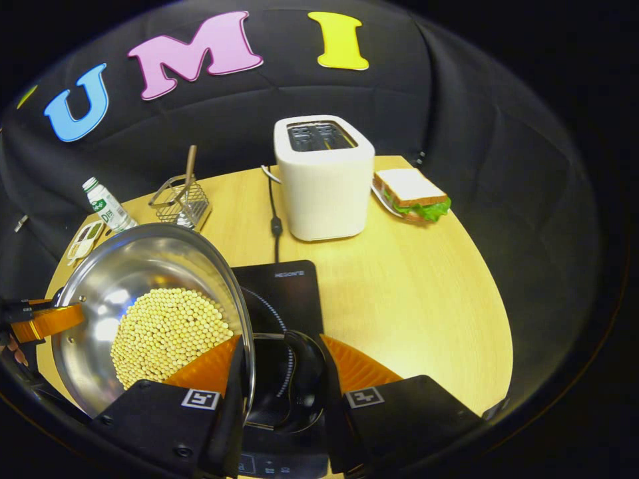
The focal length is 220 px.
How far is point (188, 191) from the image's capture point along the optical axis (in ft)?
1.175

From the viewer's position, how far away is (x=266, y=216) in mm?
407

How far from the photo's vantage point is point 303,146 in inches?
10.96

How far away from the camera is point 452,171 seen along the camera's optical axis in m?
0.703

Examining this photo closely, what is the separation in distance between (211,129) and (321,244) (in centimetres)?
53.5

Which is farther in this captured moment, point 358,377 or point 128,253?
point 128,253

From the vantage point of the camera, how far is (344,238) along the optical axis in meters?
0.355

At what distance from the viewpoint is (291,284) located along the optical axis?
0.248 m

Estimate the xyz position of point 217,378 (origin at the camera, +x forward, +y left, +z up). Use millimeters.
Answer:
(71, 44, -74)

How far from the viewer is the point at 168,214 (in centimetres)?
36.0

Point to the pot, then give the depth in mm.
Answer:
[146,306], 173 mm

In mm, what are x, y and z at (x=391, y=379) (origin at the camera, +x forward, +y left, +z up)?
(75, -38, -72)

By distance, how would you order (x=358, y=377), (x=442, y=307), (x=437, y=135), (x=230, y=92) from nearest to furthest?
(x=358, y=377) → (x=442, y=307) → (x=230, y=92) → (x=437, y=135)

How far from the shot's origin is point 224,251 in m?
0.349

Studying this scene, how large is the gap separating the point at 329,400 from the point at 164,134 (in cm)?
77.6

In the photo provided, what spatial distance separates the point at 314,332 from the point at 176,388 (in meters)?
0.173

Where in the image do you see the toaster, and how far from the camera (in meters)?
(323, 176), 0.249 meters

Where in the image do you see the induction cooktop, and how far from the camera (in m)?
(279, 293), 0.240 m

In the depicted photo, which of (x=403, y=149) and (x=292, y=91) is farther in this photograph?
(x=403, y=149)

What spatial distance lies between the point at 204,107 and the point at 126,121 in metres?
0.287
